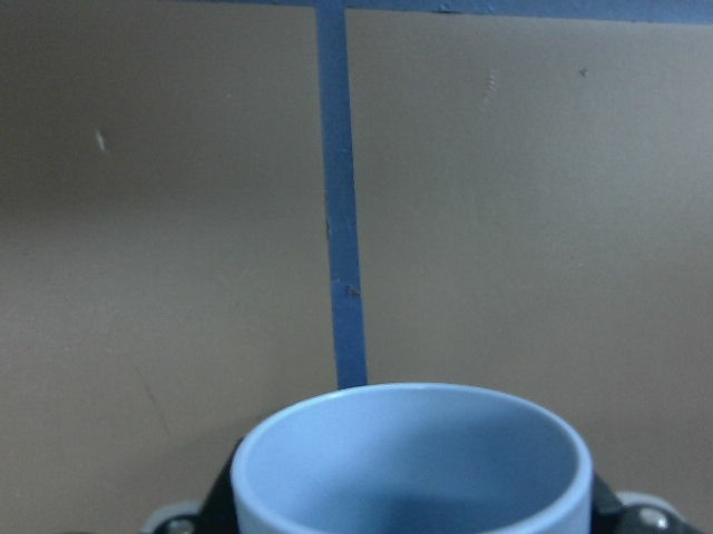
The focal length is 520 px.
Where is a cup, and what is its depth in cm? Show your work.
Location: (387, 458)
Endpoints: (233, 458), (589, 458)
Span in the image = 589 - 233 = 356 px
Physical span ~ 9.5 cm
Depth = focal length * physical span / span in the image = 520 * 9.5 / 356 = 13.9 cm
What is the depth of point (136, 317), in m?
0.160
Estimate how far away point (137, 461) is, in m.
0.158
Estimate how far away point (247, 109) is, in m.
0.169
